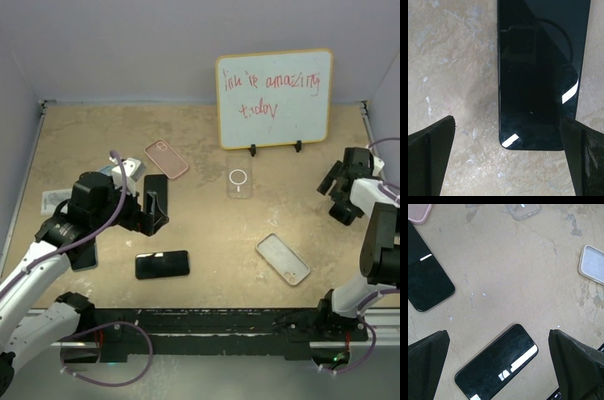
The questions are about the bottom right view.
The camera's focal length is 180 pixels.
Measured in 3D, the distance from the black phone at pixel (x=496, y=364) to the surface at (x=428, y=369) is 8.2in.
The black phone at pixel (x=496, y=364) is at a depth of 12.0in.
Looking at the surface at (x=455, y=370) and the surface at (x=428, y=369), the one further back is the surface at (x=455, y=370).
